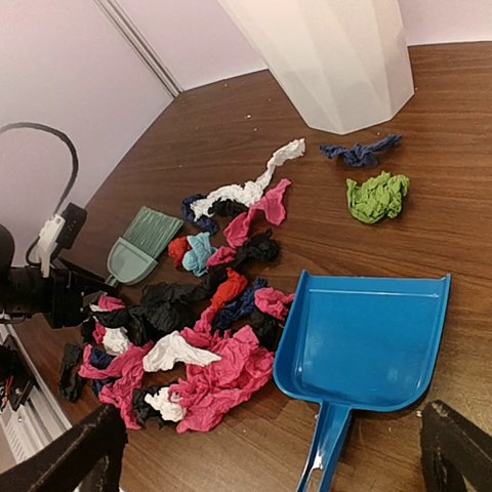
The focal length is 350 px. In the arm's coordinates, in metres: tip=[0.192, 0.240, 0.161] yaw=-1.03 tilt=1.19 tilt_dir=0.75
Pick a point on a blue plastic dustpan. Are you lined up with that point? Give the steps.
Blue plastic dustpan: pixel (359, 345)
Where the gripper would land, going straight down: (380, 459)
Error right in the image ≈ -0.004 m
Error up in the image ≈ 0.088 m
Image right, in the arm's axes = (cos(yaw), sin(yaw)) = (cos(-1.03), sin(-1.03)) = (0.515, -0.857)
Image up, in the arm's axes = (-sin(yaw), cos(yaw)) = (0.857, 0.515)
Move = error right × image right + error up × image up = -0.004 × (0.515, -0.857) + 0.088 × (0.857, 0.515) = (0.073, 0.049) m
New position = tip + move = (0.192, 0.240) + (0.073, 0.049) = (0.265, 0.289) m
Distance to move = √(0.073² + 0.049²) = 0.088 m
Lined up (within 0.02 m)? 0.088 ≥ 0.02, so no
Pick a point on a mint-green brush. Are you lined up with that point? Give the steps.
Mint-green brush: pixel (152, 231)
Where the gripper would land, going straight down: (380, 459)
Error right in the image ≈ -0.259 m
Error up in the image ≈ 0.309 m
Image right, in the arm's axes = (cos(yaw), sin(yaw)) = (cos(-1.03), sin(-1.03)) = (0.515, -0.857)
Image up, in the arm's axes = (-sin(yaw), cos(yaw)) = (0.857, 0.515)
Move = error right × image right + error up × image up = -0.259 × (0.515, -0.857) + 0.309 × (0.857, 0.515) = (0.131, 0.381) m
New position = tip + move = (0.192, 0.240) + (0.131, 0.381) = (0.323, 0.621) m
Distance to move = √(0.131² + 0.381²) = 0.403 m
Lined up (within 0.02 m)? 0.403 ≥ 0.02, so no
